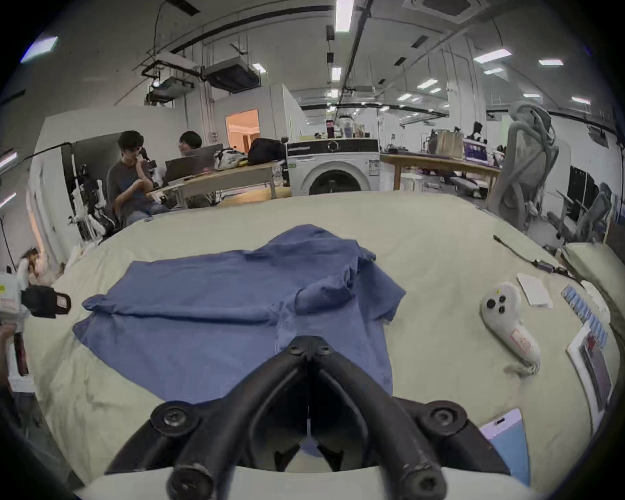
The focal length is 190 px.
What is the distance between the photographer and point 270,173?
3.567 feet

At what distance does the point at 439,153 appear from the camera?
1.152 m

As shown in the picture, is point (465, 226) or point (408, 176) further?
point (408, 176)

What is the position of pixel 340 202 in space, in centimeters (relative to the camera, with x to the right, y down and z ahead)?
(11.3, -18.8, 75.2)

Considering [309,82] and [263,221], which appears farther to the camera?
[309,82]

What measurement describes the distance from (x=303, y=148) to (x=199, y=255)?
3.138 ft

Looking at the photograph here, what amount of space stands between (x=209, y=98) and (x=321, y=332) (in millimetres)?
7086

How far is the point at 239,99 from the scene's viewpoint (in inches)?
178.62

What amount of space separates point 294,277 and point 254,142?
1.126 meters

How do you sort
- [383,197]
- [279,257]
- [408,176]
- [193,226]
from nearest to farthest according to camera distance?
[279,257]
[193,226]
[383,197]
[408,176]

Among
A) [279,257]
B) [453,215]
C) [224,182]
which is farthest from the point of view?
[224,182]

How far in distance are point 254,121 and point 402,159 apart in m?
5.815

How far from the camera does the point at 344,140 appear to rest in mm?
1060

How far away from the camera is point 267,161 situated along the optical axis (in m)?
1.090

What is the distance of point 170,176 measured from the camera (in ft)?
3.273

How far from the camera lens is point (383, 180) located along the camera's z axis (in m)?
1.181

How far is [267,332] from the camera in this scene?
22.2 cm

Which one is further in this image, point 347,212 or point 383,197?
point 383,197

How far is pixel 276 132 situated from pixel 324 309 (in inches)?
245.79

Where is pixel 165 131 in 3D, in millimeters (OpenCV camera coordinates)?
(-4045, -3347, 3689)

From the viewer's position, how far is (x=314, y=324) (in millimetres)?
216

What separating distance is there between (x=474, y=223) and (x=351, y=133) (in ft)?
3.128

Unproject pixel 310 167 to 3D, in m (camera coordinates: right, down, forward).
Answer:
(-0.013, -0.516, 1.147)
